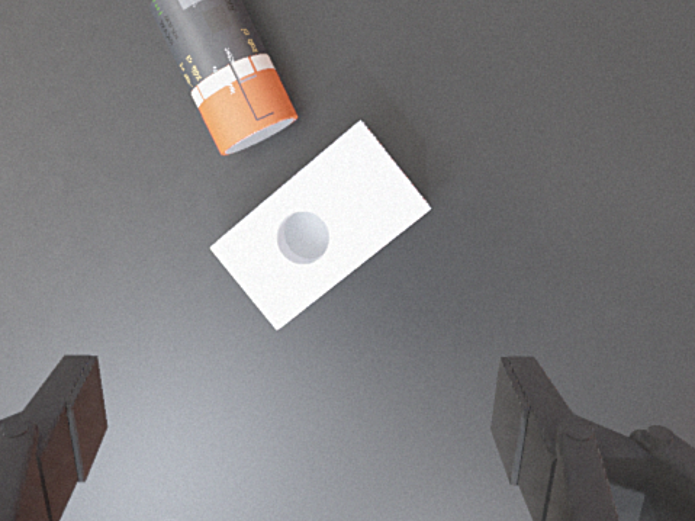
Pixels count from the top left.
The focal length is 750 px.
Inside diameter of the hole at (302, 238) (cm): 2.1
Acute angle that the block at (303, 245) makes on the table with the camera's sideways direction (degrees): 39
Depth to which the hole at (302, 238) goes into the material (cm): 2.1
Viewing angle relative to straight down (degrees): 8
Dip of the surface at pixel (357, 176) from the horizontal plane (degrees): 0
